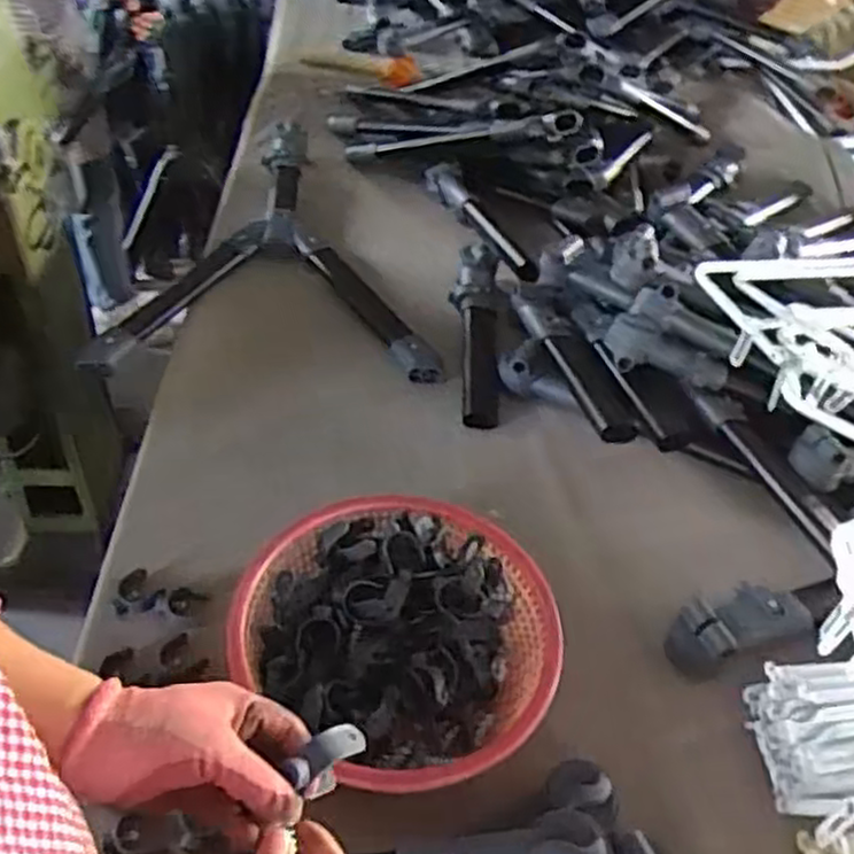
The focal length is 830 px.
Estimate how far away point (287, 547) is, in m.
0.764
